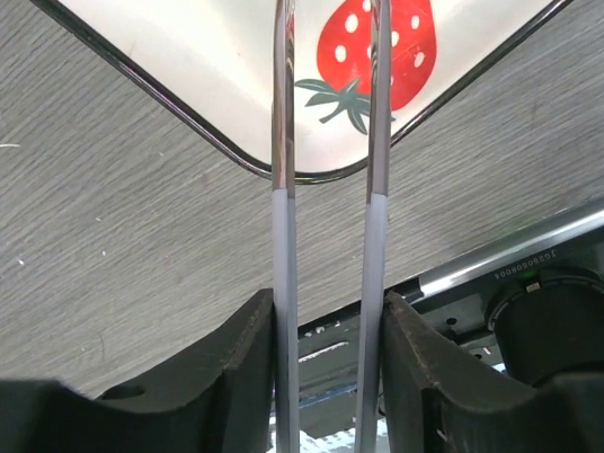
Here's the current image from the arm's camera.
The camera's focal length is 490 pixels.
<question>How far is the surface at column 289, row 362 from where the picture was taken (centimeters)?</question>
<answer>13.2 centimeters</answer>
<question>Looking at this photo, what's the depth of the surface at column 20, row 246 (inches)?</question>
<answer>10.9 inches</answer>
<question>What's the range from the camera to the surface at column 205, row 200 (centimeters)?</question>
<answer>24.9 centimeters</answer>
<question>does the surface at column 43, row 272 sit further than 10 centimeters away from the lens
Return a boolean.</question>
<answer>True</answer>
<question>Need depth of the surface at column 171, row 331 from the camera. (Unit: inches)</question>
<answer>12.3 inches</answer>
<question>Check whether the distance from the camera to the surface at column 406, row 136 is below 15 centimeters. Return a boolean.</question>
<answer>False</answer>
